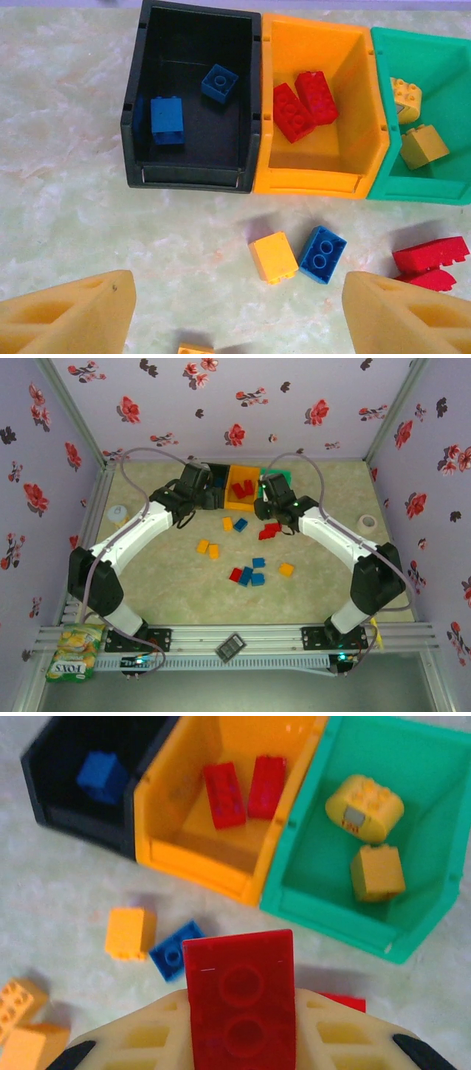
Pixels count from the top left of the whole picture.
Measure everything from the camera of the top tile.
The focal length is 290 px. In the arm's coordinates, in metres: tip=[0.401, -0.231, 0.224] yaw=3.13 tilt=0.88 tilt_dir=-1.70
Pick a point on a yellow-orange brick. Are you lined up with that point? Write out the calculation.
Yellow-orange brick: at (274, 257)
Where the gripper would land if it went straight down: (209, 279)
Error right in the picture ≈ 0.058 m
Error up in the picture ≈ 0.021 m
Picture right, in the arm's axes = (cos(yaw), sin(yaw)) = (cos(3.13), sin(3.13)) = (-1.000, 0.012)
Picture up, in the arm's axes = (-sin(yaw), cos(yaw)) = (-0.012, -1.000)
Move = error right × picture right + error up × picture up = 0.058 × (-1.000, 0.012) + 0.021 × (-0.012, -1.000) = (-0.058, -0.020) m
Goal = tip + move = (0.401, -0.231) + (-0.058, -0.020) = (0.343, -0.251) m
Length of the move = √((-0.058)² + (-0.020)²) = 0.061 m
Lined up (within 0.02 m)? 0.061 ≥ 0.02, so no
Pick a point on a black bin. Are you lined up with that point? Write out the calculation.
Black bin: at (190, 175)
Where the gripper would land if it went straight down: (209, 279)
Error right in the picture ≈ -0.025 m
Error up in the picture ≈ 0.093 m
Picture right, in the arm's axes = (cos(yaw), sin(yaw)) = (cos(3.13), sin(3.13)) = (-1.000, 0.012)
Picture up, in the arm's axes = (-sin(yaw), cos(yaw)) = (-0.012, -1.000)
Move = error right × picture right + error up × picture up = -0.025 × (-1.000, 0.012) + 0.093 × (-0.012, -1.000) = (0.024, -0.093) m
Goal = tip + move = (0.401, -0.231) + (0.024, -0.093) = (0.425, -0.324) m
Length of the move = √(0.024² + (-0.093)²) = 0.096 m
Lined up (within 0.02 m)? 0.096 ≥ 0.02, so no
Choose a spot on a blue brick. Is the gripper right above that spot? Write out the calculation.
Blue brick: at (322, 255)
Where the gripper would land if it went straight down: (209, 279)
Error right in the picture ≈ 0.112 m
Error up in the picture ≈ 0.025 m
Picture right, in the arm's axes = (cos(yaw), sin(yaw)) = (cos(3.13), sin(3.13)) = (-1.000, 0.012)
Picture up, in the arm's axes = (-sin(yaw), cos(yaw)) = (-0.012, -1.000)
Move = error right × picture right + error up × picture up = 0.112 × (-1.000, 0.012) + 0.025 × (-0.012, -1.000) = (-0.112, -0.024) m
Goal = tip + move = (0.401, -0.231) + (-0.112, -0.024) = (0.289, -0.255) m
Length of the move = √((-0.112)² + (-0.024)²) = 0.115 m
Lined up (within 0.02 m)? 0.115 ≥ 0.02, so no
